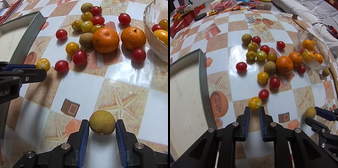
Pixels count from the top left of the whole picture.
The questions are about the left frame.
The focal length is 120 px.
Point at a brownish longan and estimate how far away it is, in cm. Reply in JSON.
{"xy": [102, 122], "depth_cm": 11.6}
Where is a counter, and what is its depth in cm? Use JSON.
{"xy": [143, 97], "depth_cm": 15.1}
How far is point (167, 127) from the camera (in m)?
0.13
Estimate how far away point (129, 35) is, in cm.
14.8
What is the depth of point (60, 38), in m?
0.19
